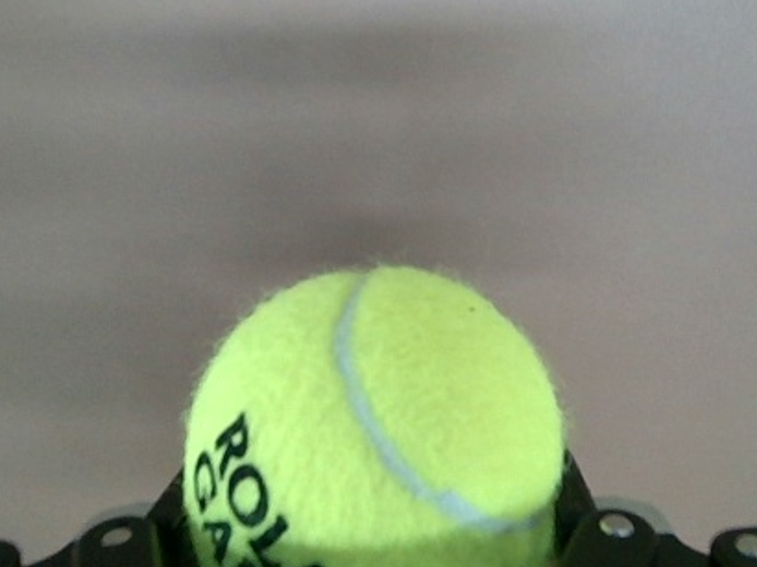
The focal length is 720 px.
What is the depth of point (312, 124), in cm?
35.5
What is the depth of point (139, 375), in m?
0.417
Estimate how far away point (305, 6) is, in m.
0.337
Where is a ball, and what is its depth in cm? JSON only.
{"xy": [373, 471], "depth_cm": 10.0}
